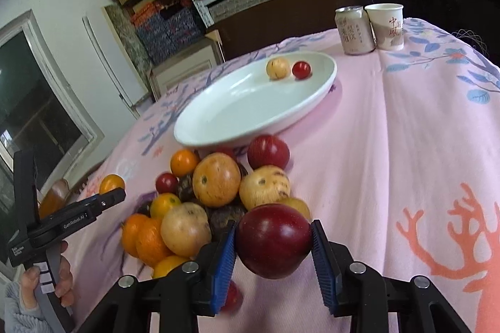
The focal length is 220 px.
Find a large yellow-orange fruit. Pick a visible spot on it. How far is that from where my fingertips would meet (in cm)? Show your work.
Where the fingertips would meet: pixel (277, 231), depth ≈ 12.9 cm
Large yellow-orange fruit: pixel (216, 177), depth ≈ 16.5 cm
Ahead = object depth - fingertip depth = 16.5 - 12.9 = 3.6 cm
Right of the fingertips ≈ -4.6 cm
Down from the fingertips ≈ -3.1 cm
Straight-line distance = √(ahead² + right² + down²) = √(3.6² + (-4.6)² + (-3.1)²) = 6.6 cm
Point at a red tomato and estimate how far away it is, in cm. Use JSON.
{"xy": [166, 183], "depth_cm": 23.5}
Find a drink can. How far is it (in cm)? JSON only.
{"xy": [352, 22], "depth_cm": 30.5}
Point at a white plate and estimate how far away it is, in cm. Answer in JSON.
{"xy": [242, 106], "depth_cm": 33.6}
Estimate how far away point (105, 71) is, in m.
1.04
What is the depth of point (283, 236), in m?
0.10
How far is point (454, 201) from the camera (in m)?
0.12
